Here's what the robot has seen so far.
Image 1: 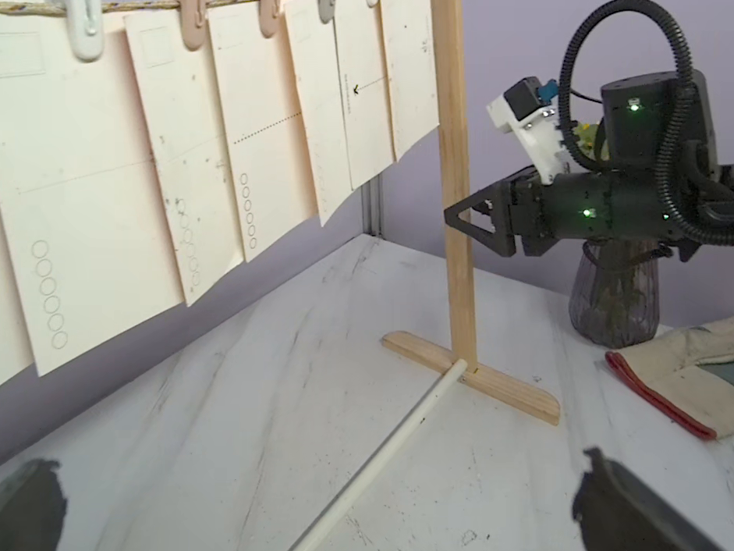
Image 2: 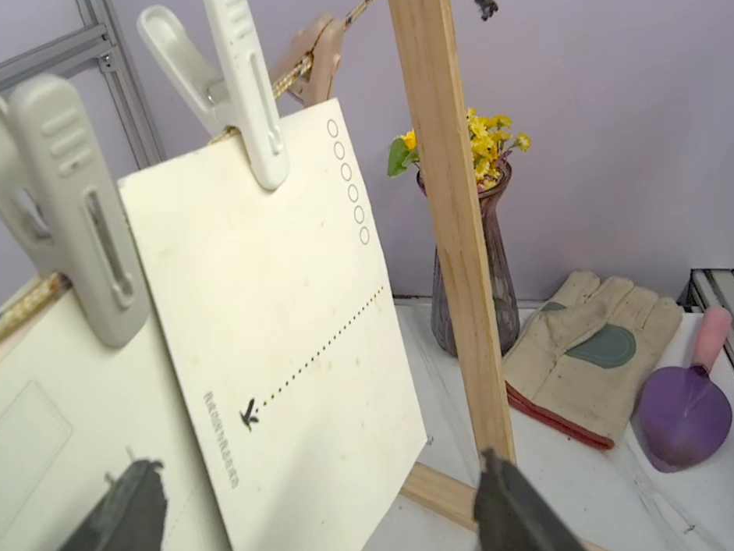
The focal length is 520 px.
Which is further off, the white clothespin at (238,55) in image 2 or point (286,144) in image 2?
point (286,144) in image 2
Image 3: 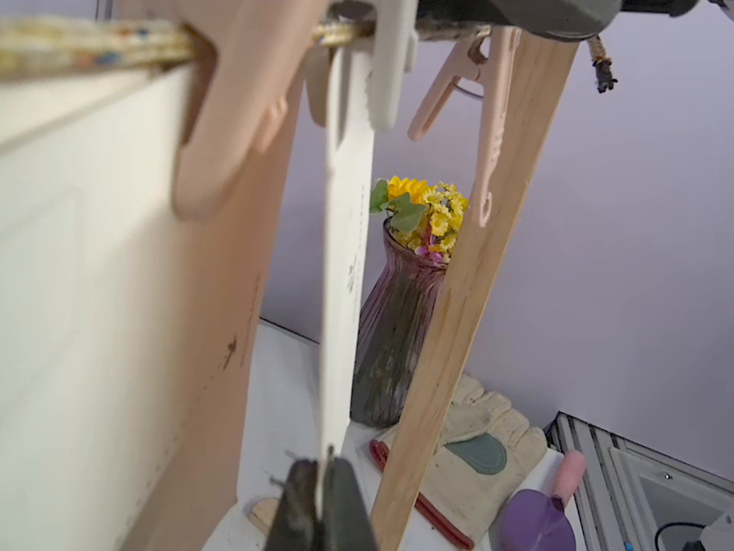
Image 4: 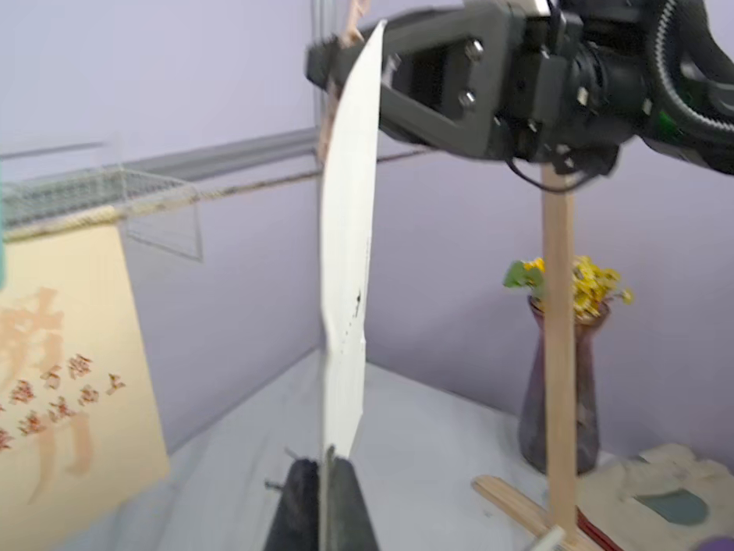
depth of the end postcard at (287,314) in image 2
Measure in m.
0.168 m
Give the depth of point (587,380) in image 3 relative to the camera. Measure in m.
0.764 m
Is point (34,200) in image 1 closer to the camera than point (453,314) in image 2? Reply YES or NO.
YES
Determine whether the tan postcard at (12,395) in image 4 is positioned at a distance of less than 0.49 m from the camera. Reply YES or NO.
YES
